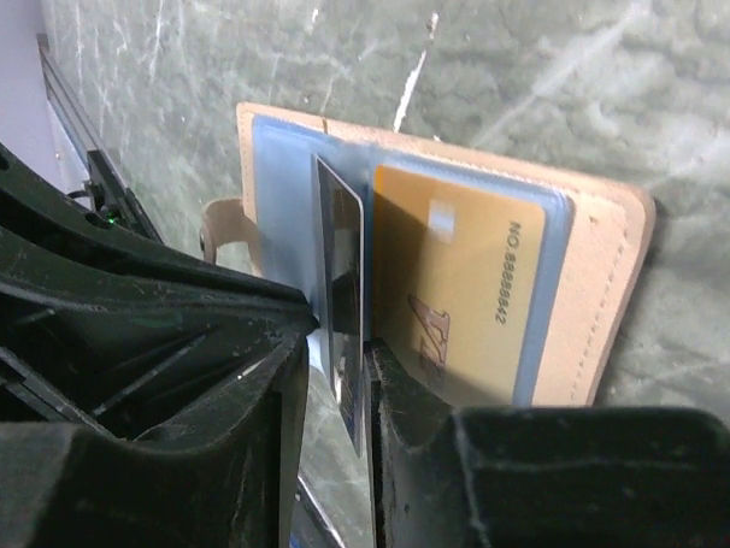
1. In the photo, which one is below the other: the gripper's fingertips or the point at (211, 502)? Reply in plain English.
The point at (211, 502) appears below the gripper's fingertips in the photo.
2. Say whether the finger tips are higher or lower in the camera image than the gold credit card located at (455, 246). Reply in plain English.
In the camera image, the finger tips appear lower than the gold credit card located at (455, 246).
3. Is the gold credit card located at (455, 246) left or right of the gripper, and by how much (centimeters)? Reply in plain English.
Roughly 2.9 cm right for the gold credit card located at (455, 246).
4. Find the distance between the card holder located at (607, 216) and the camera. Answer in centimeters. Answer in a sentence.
The depth is 8.9 cm.
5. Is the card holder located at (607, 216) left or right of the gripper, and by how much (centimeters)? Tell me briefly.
Close to 5.1 cm right.
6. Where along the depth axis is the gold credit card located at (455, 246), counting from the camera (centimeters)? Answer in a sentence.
Its depth is about 11.8 cm.
